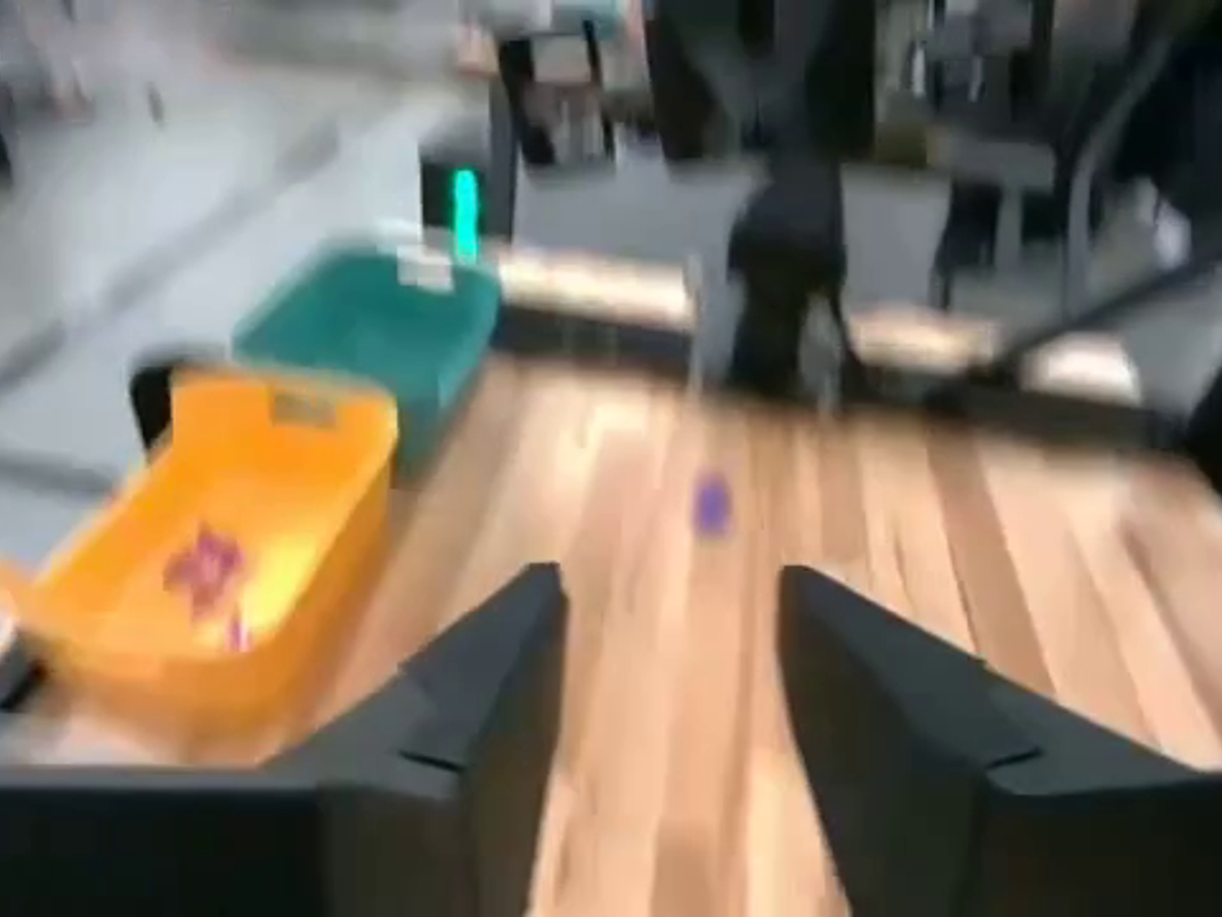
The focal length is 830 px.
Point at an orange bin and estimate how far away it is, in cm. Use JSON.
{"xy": [184, 612], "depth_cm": 45.2}
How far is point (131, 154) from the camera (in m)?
3.099
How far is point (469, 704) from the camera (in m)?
0.067
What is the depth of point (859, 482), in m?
0.611
